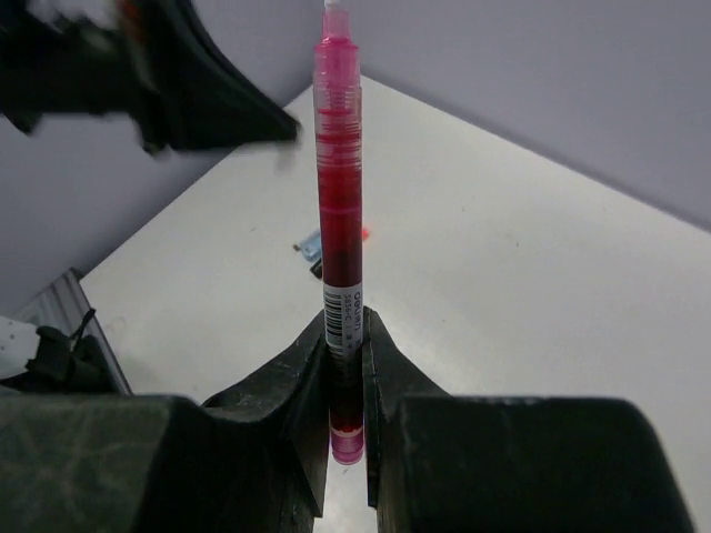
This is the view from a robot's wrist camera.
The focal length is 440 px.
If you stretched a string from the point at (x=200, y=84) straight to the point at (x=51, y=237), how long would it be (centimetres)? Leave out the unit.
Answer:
71.2
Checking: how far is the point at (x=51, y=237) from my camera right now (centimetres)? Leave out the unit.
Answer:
81.1
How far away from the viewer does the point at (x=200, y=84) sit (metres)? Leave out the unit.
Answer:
0.288
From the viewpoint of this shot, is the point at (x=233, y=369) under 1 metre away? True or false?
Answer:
true
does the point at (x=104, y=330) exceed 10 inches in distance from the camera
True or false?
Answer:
true
